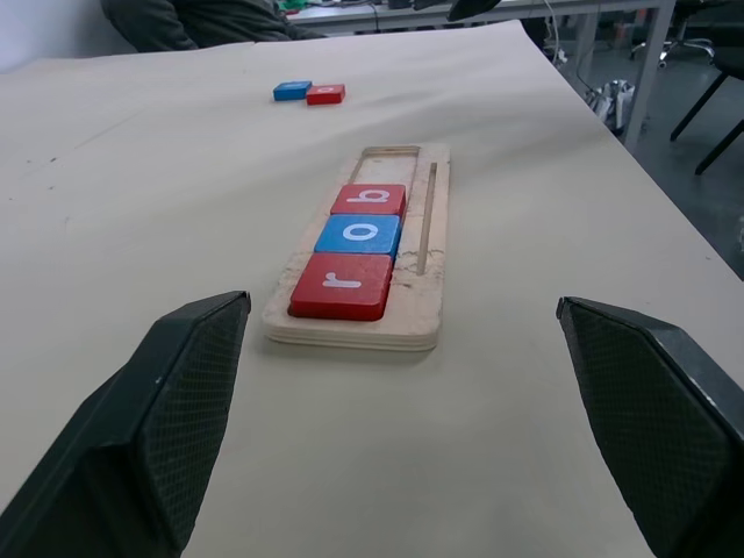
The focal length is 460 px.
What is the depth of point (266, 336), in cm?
15.5
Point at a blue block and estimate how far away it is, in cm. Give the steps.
Pixel: (347, 233)
Opposite edges: (323, 230), (399, 237)
Size in the image = √((399 - 323)² + (237 - 230)²) = 76 px
Physical size ≈ 2.9 cm
Depth = focal length · physical size / size in the image = 460 · 2.9 / 76 = 17.6 cm
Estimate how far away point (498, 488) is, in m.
0.098
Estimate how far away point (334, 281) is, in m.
0.152
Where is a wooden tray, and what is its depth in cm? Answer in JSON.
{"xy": [409, 324], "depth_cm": 14.2}
